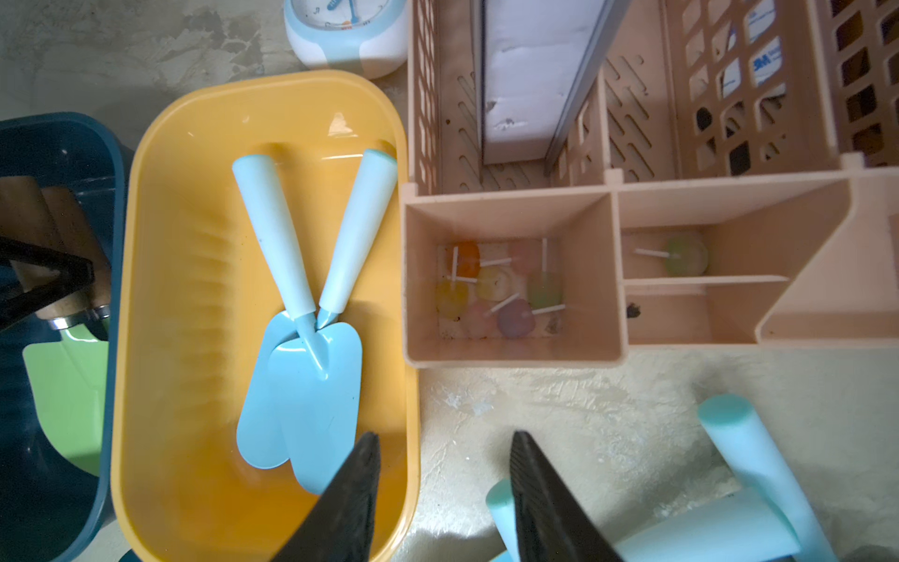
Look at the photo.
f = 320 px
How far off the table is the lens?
~22.1 cm
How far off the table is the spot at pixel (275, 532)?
~4.5 cm
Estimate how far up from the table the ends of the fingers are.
~12.1 cm
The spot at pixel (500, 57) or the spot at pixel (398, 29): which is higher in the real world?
the spot at pixel (500, 57)
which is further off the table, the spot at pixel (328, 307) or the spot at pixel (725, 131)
the spot at pixel (725, 131)
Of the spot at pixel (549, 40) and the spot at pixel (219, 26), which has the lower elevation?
the spot at pixel (219, 26)
